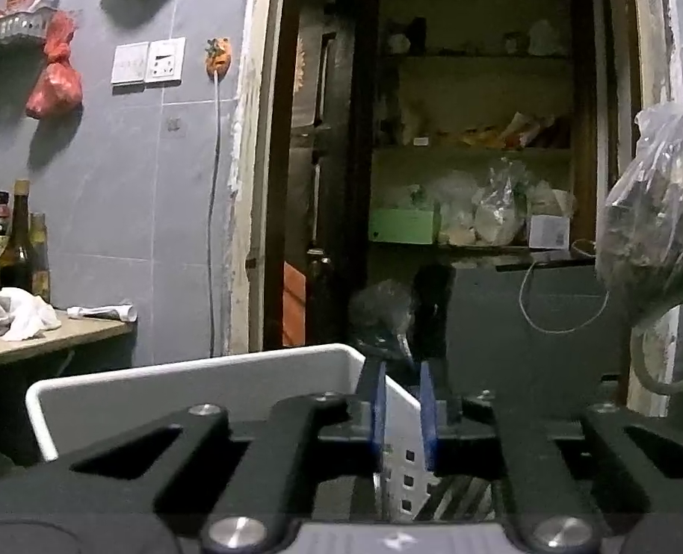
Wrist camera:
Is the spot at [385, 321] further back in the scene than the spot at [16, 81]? Yes.
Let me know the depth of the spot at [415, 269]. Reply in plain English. In camera coordinates, the spot at [415, 269] has a depth of 212.9 cm.
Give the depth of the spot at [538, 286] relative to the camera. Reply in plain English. The range from the camera to the spot at [538, 286] is 118.3 cm.
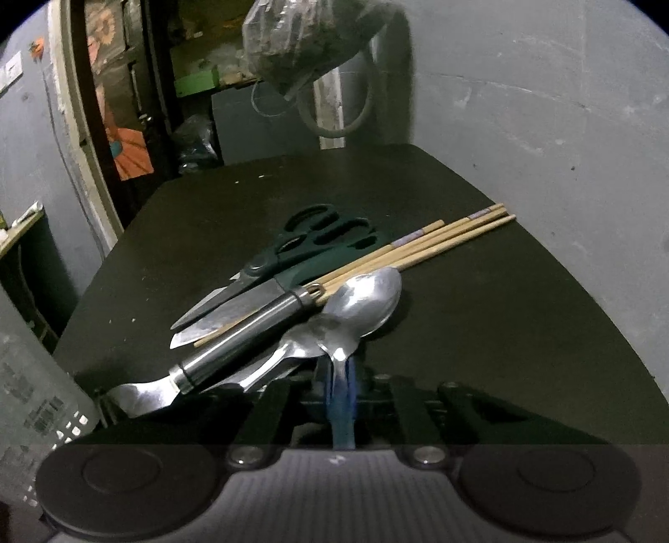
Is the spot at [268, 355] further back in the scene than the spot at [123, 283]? No.
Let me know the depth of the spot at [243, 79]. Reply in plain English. In camera coordinates, the spot at [243, 79] has a depth of 153.4 cm.
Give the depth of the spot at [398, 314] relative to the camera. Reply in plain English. The range from the camera to the spot at [398, 314] is 20.5 cm.
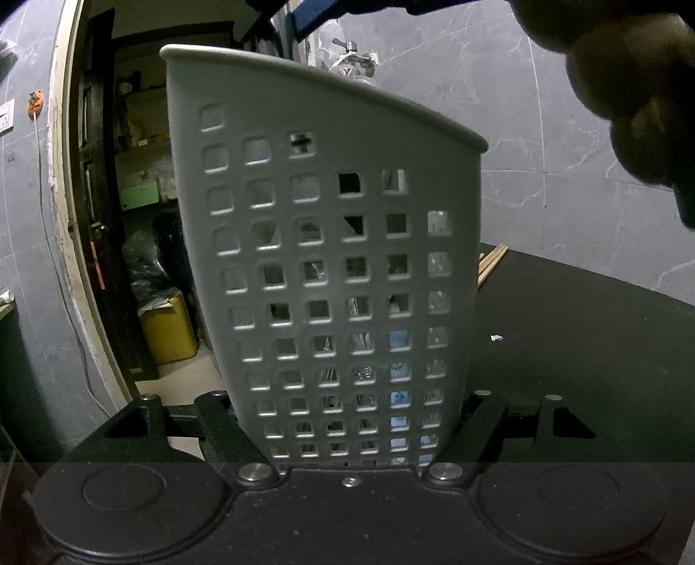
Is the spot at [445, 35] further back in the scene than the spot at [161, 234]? No.
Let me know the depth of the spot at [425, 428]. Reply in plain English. In camera coordinates, the spot at [425, 428] has a depth of 9.0 cm.
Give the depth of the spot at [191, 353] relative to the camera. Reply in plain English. The range from the camera to the spot at [191, 353] is 163.6 cm.
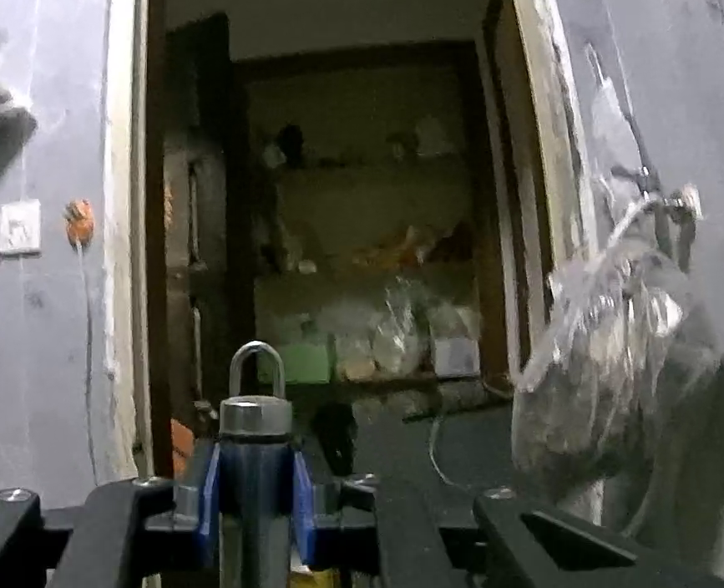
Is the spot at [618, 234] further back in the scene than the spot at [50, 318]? No.
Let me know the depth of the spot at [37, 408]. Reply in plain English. In camera coordinates, the spot at [37, 408] has a depth of 93.3 cm.
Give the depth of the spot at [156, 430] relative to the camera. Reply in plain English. The range from the camera to the spot at [156, 430] is 100.6 cm.
